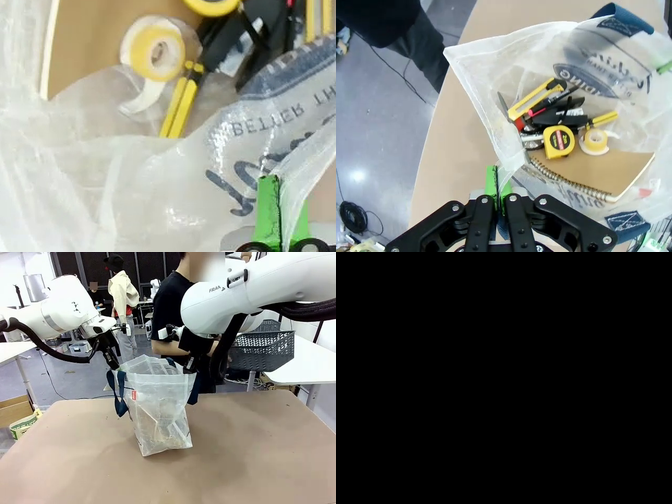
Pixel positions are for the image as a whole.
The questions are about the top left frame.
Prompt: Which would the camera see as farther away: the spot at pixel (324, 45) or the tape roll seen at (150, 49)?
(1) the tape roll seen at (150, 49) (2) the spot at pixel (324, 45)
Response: (1) the tape roll seen at (150, 49)

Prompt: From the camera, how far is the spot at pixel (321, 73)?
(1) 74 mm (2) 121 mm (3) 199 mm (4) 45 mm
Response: (3) 199 mm

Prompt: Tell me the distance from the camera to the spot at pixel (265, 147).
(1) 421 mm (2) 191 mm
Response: (2) 191 mm

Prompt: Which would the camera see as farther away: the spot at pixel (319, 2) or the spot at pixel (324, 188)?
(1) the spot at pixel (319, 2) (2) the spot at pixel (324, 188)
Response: (2) the spot at pixel (324, 188)

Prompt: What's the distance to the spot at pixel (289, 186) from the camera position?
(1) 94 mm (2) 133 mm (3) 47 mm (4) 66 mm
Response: (2) 133 mm

